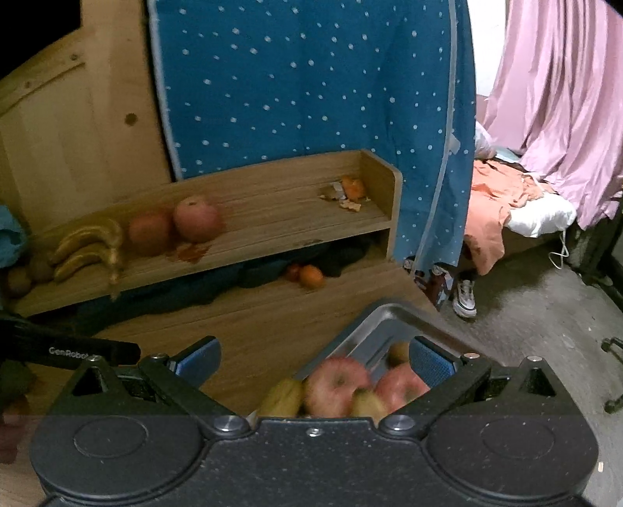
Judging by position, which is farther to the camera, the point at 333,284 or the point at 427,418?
the point at 333,284

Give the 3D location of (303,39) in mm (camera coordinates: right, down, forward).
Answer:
(-14, -298, 293)

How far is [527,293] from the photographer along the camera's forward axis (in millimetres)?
1285

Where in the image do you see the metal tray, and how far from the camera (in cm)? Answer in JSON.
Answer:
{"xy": [374, 324], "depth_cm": 34.0}

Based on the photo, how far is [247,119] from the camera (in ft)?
1.169

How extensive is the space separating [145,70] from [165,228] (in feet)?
0.728

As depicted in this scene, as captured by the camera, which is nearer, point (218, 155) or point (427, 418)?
point (427, 418)

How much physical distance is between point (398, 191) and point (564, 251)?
70.34 inches

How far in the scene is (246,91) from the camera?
1.073ft

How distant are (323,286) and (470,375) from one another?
33.0 centimetres

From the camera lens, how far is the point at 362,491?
3.7cm

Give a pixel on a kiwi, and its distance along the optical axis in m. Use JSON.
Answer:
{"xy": [398, 353], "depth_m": 0.292}

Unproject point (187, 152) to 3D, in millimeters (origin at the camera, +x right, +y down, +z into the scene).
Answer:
(-181, -165, 363)

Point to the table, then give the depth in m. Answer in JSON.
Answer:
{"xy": [273, 324], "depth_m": 0.356}

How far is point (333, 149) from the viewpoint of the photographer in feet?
1.416

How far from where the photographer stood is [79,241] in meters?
0.324

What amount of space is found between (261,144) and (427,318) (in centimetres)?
32.6

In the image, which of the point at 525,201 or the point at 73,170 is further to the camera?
the point at 525,201

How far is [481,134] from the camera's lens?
1.639m

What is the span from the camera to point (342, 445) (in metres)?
0.049
